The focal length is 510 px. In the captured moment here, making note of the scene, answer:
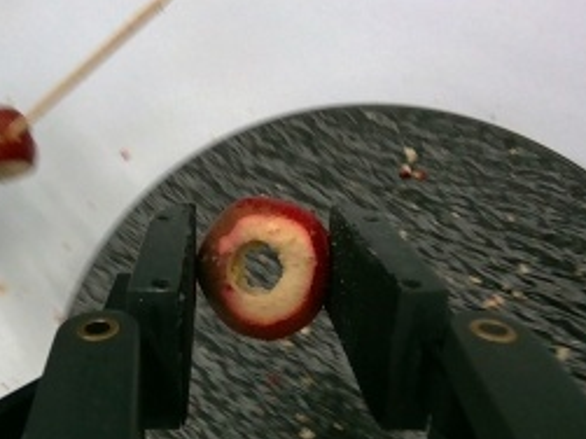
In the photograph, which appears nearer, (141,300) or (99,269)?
(141,300)

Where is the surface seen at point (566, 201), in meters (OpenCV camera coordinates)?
(0.089, -0.006, 0.181)

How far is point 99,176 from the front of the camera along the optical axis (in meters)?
0.254

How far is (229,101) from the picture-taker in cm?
26.0

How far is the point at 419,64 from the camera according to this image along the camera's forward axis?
24.6cm

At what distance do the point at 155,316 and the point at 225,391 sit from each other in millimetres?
120

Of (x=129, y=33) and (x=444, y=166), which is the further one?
(x=129, y=33)

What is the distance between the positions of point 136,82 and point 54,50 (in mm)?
83

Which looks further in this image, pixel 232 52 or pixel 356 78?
pixel 232 52

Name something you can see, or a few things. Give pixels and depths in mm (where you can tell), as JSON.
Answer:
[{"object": "crumb-strewn black plate", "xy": [531, 227], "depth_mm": 183}, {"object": "cored slice", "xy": [262, 267]}]

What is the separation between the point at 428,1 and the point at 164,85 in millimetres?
144

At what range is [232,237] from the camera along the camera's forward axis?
0.346ft

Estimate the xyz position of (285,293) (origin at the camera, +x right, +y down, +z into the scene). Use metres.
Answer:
(-0.002, 0.015, 0.103)

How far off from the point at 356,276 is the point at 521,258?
0.110 metres

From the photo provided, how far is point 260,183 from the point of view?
212 mm

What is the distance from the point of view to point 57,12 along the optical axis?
0.337m

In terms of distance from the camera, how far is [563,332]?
0.168 m

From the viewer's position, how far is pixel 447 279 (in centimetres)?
18.5
